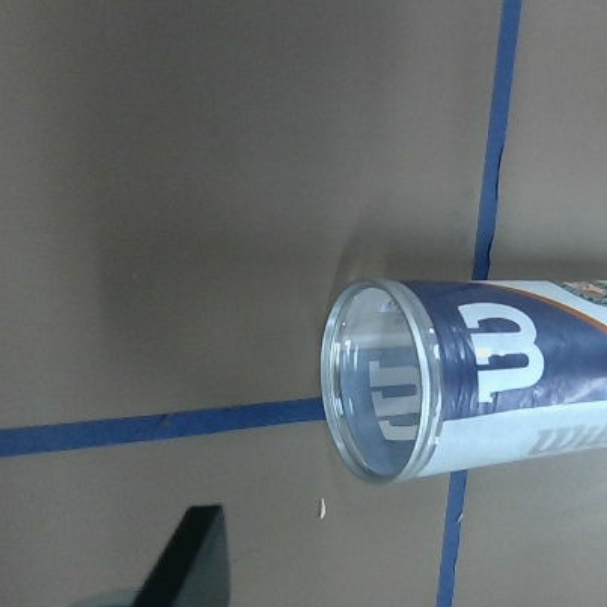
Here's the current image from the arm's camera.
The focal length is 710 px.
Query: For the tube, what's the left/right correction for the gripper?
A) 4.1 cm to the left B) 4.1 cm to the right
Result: B
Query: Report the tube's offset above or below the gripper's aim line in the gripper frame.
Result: 1.1 cm up
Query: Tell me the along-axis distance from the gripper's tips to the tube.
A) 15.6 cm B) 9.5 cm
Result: B
